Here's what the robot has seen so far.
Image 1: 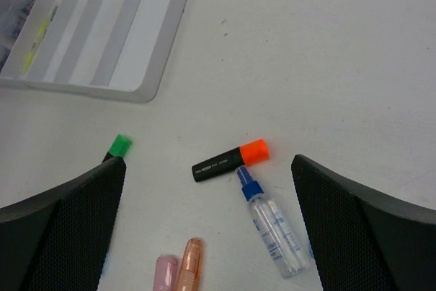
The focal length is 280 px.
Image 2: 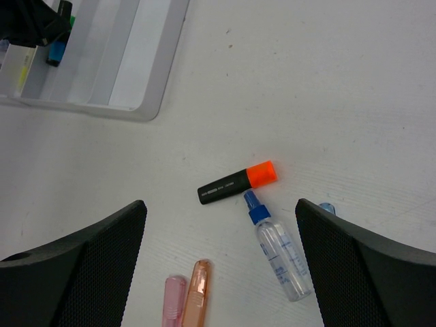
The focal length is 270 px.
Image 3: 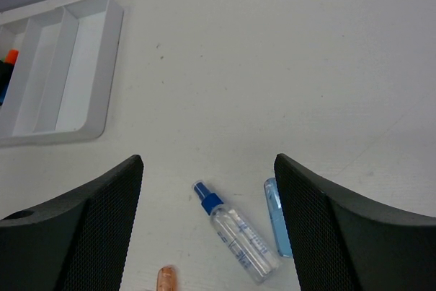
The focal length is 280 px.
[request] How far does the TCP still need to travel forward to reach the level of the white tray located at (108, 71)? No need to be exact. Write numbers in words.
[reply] Two hundred ninety-two millimetres
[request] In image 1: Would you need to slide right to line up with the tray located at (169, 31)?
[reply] No
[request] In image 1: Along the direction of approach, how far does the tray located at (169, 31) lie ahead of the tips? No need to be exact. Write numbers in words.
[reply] Three hundred forty-four millimetres
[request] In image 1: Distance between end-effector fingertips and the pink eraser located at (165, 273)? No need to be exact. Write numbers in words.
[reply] Two hundred sixty-eight millimetres
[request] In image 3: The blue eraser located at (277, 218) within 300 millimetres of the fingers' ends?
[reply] Yes
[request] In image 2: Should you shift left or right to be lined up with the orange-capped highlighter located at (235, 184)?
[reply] Right
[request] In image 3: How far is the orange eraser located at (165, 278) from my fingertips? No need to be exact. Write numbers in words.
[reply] Two hundred fifty-three millimetres
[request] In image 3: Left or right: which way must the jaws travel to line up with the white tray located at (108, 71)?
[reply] Left
